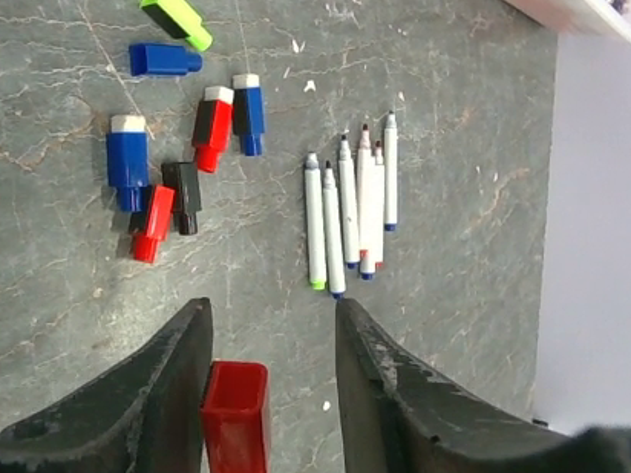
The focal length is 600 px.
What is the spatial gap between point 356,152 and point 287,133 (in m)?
0.07

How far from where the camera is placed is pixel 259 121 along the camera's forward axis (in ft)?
0.99

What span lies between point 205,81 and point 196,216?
0.215ft

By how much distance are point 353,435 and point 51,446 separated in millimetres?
61

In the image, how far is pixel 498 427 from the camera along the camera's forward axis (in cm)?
7.1

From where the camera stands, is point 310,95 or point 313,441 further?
point 313,441

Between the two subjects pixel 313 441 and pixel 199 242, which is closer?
pixel 199 242

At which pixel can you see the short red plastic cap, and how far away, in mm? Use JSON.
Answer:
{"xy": [235, 420], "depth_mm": 113}

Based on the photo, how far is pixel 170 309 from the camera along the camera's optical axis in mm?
280

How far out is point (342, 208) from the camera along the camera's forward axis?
1.272ft

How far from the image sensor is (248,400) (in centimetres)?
11.6

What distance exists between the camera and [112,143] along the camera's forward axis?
24.2cm

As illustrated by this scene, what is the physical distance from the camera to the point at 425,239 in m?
0.49

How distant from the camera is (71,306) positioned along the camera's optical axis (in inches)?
9.31

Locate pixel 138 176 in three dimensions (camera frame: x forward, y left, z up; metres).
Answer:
(0.245, 0.074, 0.025)

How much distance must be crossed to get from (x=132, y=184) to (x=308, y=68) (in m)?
0.15

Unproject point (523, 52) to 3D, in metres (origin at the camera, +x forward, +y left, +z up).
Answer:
(0.652, -0.223, 0.198)
